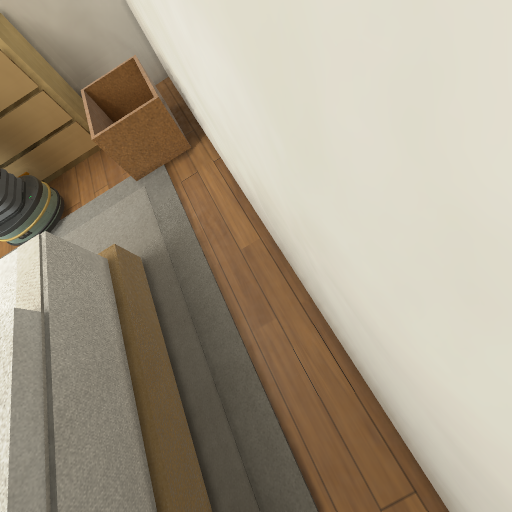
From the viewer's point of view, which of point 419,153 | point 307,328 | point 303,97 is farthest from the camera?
point 307,328

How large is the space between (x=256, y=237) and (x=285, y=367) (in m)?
0.701

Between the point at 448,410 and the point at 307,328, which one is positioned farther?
the point at 307,328

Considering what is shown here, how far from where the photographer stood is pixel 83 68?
2064mm

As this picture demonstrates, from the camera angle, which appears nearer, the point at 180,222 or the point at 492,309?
the point at 492,309

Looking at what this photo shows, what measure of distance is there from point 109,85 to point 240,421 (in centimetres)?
245.4

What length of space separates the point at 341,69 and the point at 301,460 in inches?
48.52

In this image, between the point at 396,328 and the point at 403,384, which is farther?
the point at 403,384

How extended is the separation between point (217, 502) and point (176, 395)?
1.395 feet

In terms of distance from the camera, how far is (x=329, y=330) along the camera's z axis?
1.099 metres

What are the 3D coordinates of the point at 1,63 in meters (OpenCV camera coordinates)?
(-1.637, -1.238, 1.534)

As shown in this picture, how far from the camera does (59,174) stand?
2.214 metres

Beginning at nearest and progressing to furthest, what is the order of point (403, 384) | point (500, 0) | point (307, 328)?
point (500, 0) → point (403, 384) → point (307, 328)

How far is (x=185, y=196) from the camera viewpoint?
1.678 metres

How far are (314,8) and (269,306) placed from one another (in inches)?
45.85

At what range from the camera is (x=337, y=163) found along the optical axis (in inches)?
7.14

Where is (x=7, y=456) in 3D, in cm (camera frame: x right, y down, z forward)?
(-59.0, 47.6, 56.6)

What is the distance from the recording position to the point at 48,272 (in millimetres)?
912

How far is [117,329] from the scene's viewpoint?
1076 millimetres

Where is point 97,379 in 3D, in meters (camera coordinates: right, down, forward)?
(-0.568, 0.443, 0.855)

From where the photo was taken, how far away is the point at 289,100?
0.197m

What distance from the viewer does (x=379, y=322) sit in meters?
0.315

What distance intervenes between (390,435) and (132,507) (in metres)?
0.908
